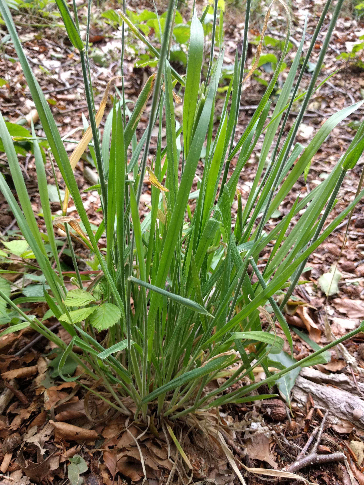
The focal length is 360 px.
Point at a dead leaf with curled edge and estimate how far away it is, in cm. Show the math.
Pixel: (86, 139)
Edges: (63, 211), (116, 76)
Size in pixels = sqrt((116 - 63)**2 + (211 - 76)**2) = 145 px
Real size ~ 15.7 cm
Distance from the camera = focal length * real size / size in pixels = 360 * 15.7 / 145 = 39.0 cm
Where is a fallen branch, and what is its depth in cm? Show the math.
Pixel: (315, 461)
Edges: (288, 468), (344, 454)
Size in pixels = sqrt((344 - 288)**2 + (468 - 454)**2) = 58 px
Real size ~ 7.4 cm
Distance from the camera = focal length * real size / size in pixels = 360 * 7.4 / 58 = 45.9 cm
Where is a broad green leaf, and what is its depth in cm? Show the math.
Pixel: (260, 338)
Edges: (232, 333), (283, 343)
Size in pixels = sqrt((283 - 232)**2 + (343 - 333)**2) = 52 px
Real size ~ 5.1 cm
Distance from the camera = focal length * real size / size in pixels = 360 * 5.1 / 52 = 35.3 cm
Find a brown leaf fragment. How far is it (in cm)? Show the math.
Pixel: (73, 431)
Edges: (49, 422), (97, 437)
Size in pixels = sqrt((97 - 49)**2 + (437 - 422)**2) = 50 px
Real size ~ 6.4 cm
Distance from the camera = focal length * real size / size in pixels = 360 * 6.4 / 50 = 46.1 cm
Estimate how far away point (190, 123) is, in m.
0.343
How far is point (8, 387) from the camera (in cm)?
47.8
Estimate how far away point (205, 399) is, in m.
0.418
